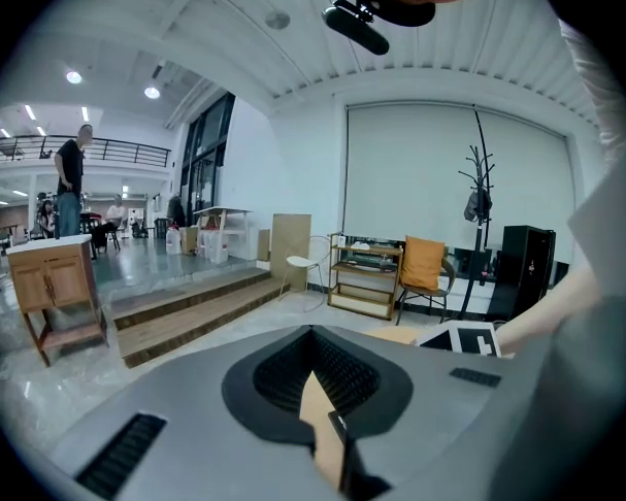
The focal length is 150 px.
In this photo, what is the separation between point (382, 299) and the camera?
1.61 meters

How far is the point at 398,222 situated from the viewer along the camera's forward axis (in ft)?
5.63

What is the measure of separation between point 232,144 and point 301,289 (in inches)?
122.98

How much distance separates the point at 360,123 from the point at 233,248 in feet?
9.09

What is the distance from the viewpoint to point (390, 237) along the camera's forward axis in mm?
1778

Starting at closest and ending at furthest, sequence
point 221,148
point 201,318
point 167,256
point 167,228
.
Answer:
point 201,318
point 167,256
point 221,148
point 167,228

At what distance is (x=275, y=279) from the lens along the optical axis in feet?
7.04

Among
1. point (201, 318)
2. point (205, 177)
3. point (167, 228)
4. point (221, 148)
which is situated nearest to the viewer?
point (201, 318)

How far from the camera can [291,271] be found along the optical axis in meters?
2.08

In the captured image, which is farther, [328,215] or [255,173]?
[255,173]

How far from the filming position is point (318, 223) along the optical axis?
6.445ft

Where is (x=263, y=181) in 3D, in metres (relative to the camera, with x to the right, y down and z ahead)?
(-0.788, -1.098, 2.310)

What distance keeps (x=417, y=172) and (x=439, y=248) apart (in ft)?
3.11

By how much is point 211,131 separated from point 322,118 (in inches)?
159.60

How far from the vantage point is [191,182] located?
13.745 feet

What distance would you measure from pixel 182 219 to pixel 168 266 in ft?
13.09

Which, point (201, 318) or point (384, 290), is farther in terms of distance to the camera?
point (384, 290)

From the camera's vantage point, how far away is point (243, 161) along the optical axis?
248.3cm

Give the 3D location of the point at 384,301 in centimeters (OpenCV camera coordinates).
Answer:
(77.9, 56.0, 158.5)

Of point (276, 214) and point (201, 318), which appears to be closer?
point (201, 318)

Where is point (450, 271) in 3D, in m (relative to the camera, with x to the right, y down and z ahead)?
(1.284, 0.200, 1.188)

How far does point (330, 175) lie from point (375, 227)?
33.62 inches

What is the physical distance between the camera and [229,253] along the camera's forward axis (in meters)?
2.59
